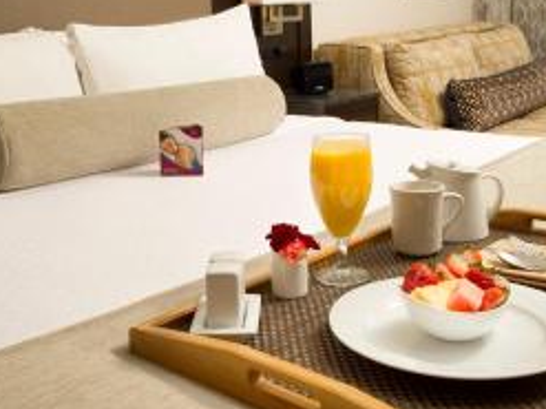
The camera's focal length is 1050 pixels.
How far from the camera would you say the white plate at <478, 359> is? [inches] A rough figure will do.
around 43 in
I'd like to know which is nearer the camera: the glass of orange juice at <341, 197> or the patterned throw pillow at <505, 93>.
the glass of orange juice
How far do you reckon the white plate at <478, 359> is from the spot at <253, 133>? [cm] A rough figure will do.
around 136 cm
